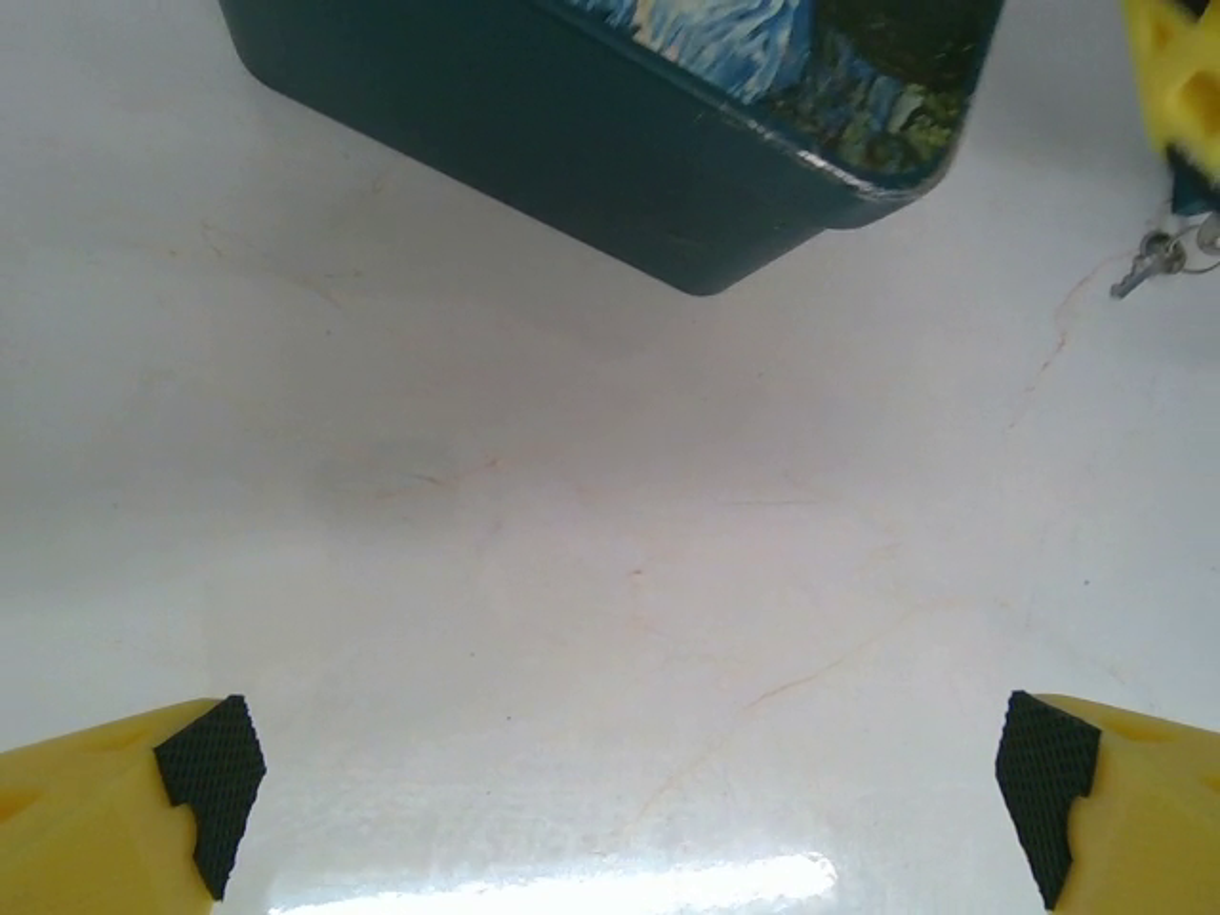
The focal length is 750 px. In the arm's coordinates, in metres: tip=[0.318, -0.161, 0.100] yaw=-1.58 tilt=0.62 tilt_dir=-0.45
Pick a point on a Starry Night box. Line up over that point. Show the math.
Starry Night box: pixel (630, 153)
Where the gripper would land: (522, 638)
Gap right in the picture ≈ 0.009 m
Gap up in the picture ≈ 0.088 m
Picture right, in the arm's axes = (cos(yaw), sin(yaw)) = (cos(-1.58), sin(-1.58)) = (-0.009, -1.000)
Picture up, in the arm's axes = (-sin(yaw), cos(yaw)) = (1.000, -0.009)
Move = gap right · picture right + gap up · picture up = 0.009 · (-0.009, -1.000) + 0.088 · (1.000, -0.009) = (0.088, -0.010) m
Goal = tip + move = (0.318, -0.161) + (0.088, -0.010) = (0.406, -0.171) m
Distance to move = √(0.088² + (-0.010)²) = 0.089 m
Lined up already (within 0.02 m)? 0.089 ≥ 0.02, so no
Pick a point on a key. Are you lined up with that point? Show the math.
Key: pixel (1159, 260)
Where the gripper would land: (522, 638)
Gap right in the picture ≈ 0.196 m
Gap up in the picture ≈ 0.105 m
Picture right, in the arm's axes = (cos(yaw), sin(yaw)) = (cos(-1.58), sin(-1.58)) = (-0.009, -1.000)
Picture up, in the arm's axes = (-sin(yaw), cos(yaw)) = (1.000, -0.009)
Move = gap right · picture right + gap up · picture up = 0.196 · (-0.009, -1.000) + 0.105 · (1.000, -0.009) = (0.103, -0.197) m
Goal = tip + move = (0.318, -0.161) + (0.103, -0.197) = (0.421, -0.358) m
Distance to move = √(0.103² + (-0.197)²) = 0.222 m
Lined up (within 0.02 m)? 0.222 ≥ 0.02, so no
